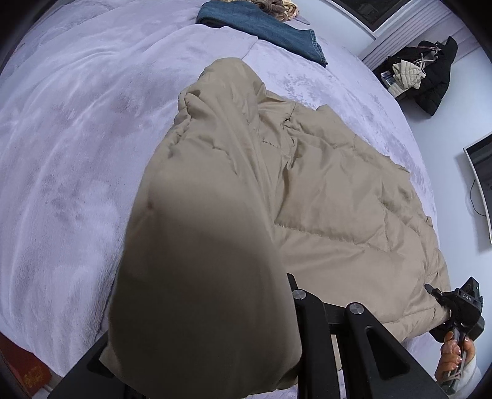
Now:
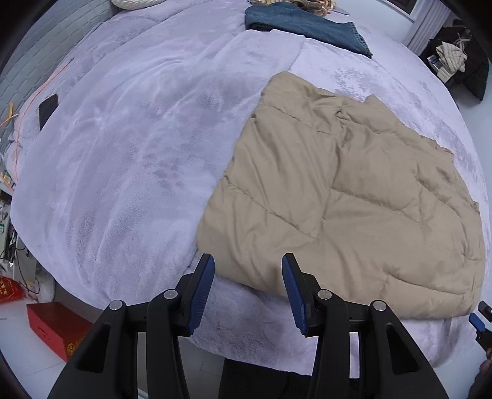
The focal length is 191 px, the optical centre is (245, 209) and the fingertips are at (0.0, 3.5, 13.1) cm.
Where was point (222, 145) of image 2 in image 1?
[131, 164]
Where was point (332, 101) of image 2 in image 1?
[280, 106]
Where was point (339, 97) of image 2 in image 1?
[288, 103]
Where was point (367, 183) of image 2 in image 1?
[324, 213]
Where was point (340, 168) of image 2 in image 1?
[289, 195]
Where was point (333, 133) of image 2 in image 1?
[282, 147]
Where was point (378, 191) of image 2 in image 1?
[338, 223]
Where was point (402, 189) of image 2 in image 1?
[366, 215]
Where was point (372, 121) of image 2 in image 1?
[326, 133]
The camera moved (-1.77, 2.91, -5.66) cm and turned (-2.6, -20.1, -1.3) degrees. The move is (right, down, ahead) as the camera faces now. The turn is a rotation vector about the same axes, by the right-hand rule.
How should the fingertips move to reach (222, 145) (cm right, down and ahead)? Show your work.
In image 1: (131, 164)
Lens distortion: too large to triangulate
Depth ≈ 24.5 cm
Right of the camera ≈ -3.1 cm
Down from the camera ≈ -8.6 cm
Offset = (right, down, depth) − fingertips = (-3.1, -8.6, 24.5) − (0.0, 3.5, 13.1) = (-3.1, -12.1, 11.4) cm
Between the fingers? no
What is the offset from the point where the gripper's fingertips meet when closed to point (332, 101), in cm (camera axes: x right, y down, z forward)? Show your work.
In image 1: (280, 106)
Lens distortion: too large to triangulate
Depth ≈ 22.4 cm
Right of the camera ≈ 12.7 cm
Down from the camera ≈ -15.8 cm
Offset = (right, down, depth) − fingertips = (12.7, -15.8, 22.4) − (0.0, 3.5, 13.1) = (12.7, -19.3, 9.3) cm
Between the fingers? no
